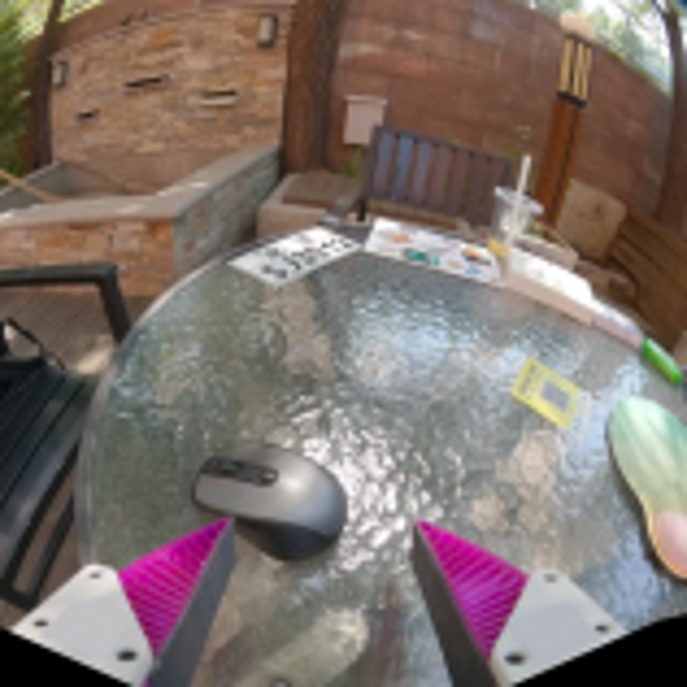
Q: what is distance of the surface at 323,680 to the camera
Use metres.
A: 0.137 metres
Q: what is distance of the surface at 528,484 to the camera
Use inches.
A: 10.0 inches
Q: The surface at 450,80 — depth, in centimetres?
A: 258.8 centimetres
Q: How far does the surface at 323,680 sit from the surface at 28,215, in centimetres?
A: 236.3 centimetres
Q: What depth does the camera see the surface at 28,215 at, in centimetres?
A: 145.4 centimetres
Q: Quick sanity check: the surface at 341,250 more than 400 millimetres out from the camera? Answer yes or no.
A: yes
